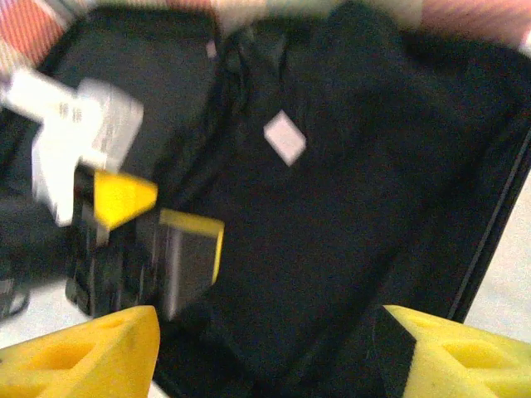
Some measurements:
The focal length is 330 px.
Seen through the back of a slide of this image, which side holds the black garment at (348, 232), right or left? Answer: left
Starting from the centre of the picture, which direction leads toward the black garment at (348, 232), right or left? Answer: right
